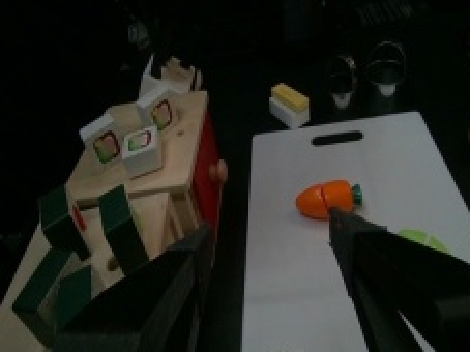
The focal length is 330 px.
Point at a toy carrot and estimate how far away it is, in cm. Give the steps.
Location: (313, 201)
Edge pixels: (298, 209), (359, 189)
Size in the image = sqrt((359 - 298)**2 + (209 - 189)**2) = 64 px
True size ~ 6.6 cm
Distance = focal length * true size / size in the image = 330 * 6.6 / 64 = 34.0 cm
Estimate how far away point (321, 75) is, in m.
0.54
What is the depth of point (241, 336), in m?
0.29
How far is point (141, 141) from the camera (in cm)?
28.7
